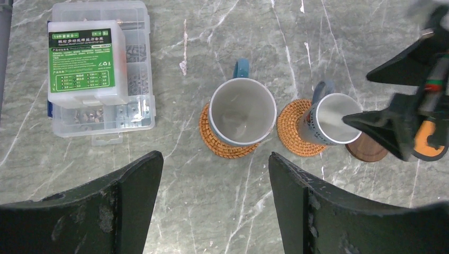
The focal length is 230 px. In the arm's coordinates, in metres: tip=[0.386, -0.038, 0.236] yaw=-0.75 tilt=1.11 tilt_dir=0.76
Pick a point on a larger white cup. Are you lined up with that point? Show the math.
Larger white cup: pixel (242, 118)
Going straight down, the gripper lands at: (203, 169)
Offset right in the picture ≈ 0.062 m
Offset up in the picture ≈ 0.084 m
Picture right, in the arm's axes = (cos(yaw), sin(yaw)) = (cos(-0.75), sin(-0.75)) = (0.732, -0.682)
Picture up, in the arm's axes = (-sin(yaw), cos(yaw)) = (0.682, 0.732)
Move = offset right · picture right + offset up · picture up = 0.062 · (0.732, -0.682) + 0.084 · (0.682, 0.732) = (0.103, 0.019) m
Goal = tip + move = (0.386, -0.038) + (0.103, 0.019) = (0.489, -0.019) m
Length of the move = √(0.103² + 0.019²) = 0.105 m
Lined up (within 0.02 m)? 0.105 ≥ 0.02, so no
